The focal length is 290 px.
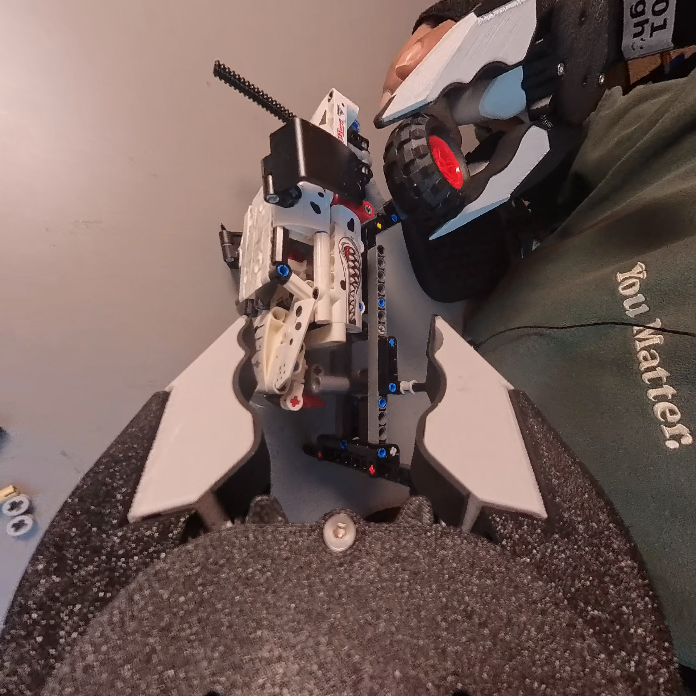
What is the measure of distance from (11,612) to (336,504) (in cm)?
15.8

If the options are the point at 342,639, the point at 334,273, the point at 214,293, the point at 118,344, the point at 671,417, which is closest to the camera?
the point at 342,639

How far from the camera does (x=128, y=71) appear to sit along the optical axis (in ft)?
0.548

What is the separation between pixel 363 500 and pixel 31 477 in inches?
7.52

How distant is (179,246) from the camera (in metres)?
0.173

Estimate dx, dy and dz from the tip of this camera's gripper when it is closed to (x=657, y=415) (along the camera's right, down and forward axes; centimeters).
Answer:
(24.3, 6.8, 7.7)

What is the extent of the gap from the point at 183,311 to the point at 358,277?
106 millimetres

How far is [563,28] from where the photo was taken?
15.8cm

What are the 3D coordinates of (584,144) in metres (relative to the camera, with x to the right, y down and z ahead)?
(0.261, -0.225, 0.322)

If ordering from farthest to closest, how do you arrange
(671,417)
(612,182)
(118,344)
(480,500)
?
(612,182)
(671,417)
(118,344)
(480,500)

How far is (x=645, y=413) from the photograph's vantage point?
0.234 metres

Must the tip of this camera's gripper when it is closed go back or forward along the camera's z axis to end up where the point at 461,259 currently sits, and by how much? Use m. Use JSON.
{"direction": "forward", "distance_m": 0.159}

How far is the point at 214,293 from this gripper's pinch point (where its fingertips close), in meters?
0.090

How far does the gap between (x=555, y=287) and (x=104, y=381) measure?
1.184ft

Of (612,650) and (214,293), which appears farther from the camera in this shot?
(214,293)

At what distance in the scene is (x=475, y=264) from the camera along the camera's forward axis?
326mm

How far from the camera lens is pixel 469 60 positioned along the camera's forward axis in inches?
5.73

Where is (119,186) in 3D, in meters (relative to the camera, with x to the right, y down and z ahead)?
(-0.124, -0.088, 0.159)

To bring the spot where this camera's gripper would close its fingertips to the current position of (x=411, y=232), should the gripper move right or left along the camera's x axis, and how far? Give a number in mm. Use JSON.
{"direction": "right", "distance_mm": 62}

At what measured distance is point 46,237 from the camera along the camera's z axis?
0.457ft

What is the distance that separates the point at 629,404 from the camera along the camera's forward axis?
0.793 feet

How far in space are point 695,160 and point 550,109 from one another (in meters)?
0.167

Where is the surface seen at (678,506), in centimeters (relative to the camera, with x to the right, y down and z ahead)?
(24.0, 11.5, 21.2)

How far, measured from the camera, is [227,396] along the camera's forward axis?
87mm

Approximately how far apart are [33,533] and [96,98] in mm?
216

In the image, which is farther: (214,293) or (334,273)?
(214,293)
